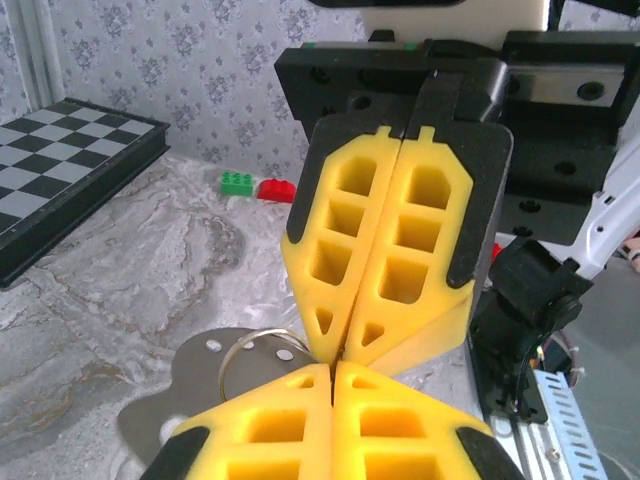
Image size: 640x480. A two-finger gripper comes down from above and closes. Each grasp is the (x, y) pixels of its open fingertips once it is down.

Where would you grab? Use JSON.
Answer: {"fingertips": [[213, 185], [256, 186]]}

